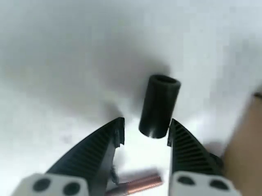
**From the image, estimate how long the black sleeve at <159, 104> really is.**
About 3.8 cm.

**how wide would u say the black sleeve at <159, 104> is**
About 1.8 cm.

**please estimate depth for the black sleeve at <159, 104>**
About 10.4 cm.

